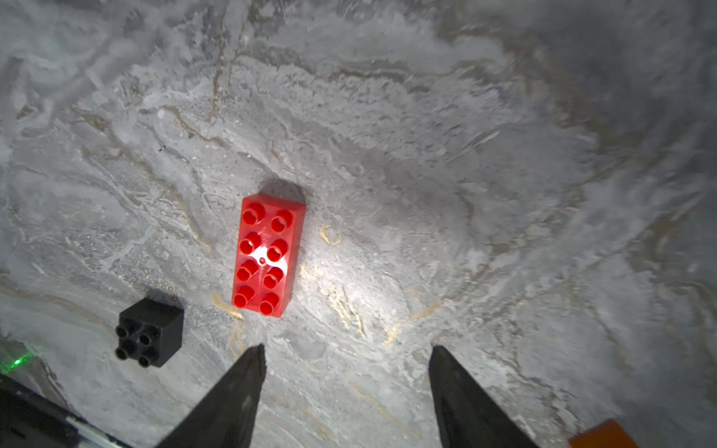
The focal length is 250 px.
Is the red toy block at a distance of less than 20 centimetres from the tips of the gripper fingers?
Yes

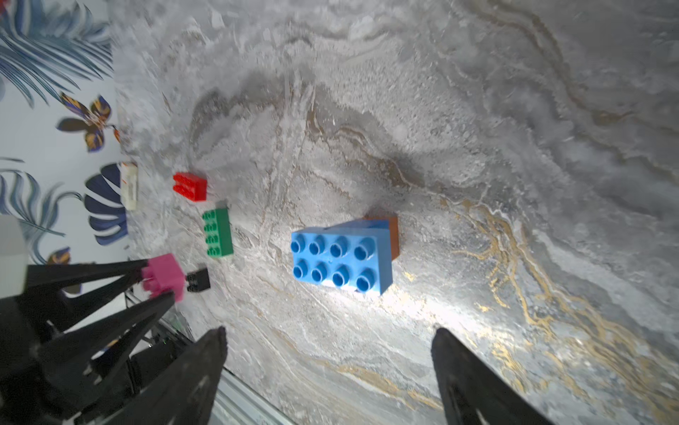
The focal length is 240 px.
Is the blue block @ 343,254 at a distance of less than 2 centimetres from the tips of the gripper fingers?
No

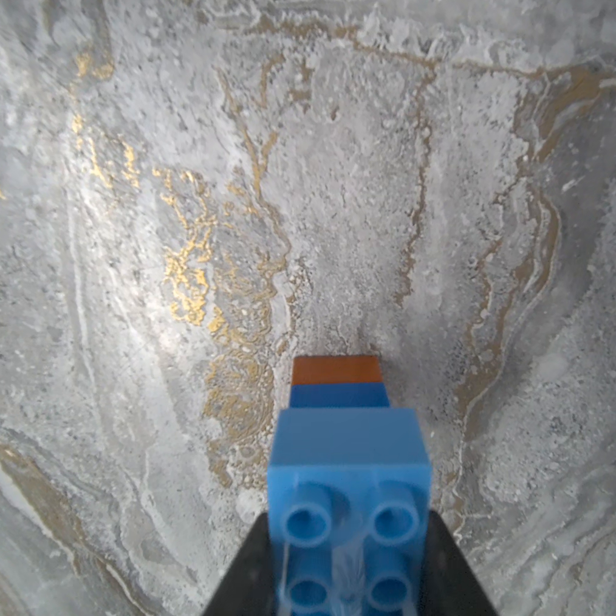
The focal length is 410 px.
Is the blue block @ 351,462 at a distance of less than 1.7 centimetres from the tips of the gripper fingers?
No

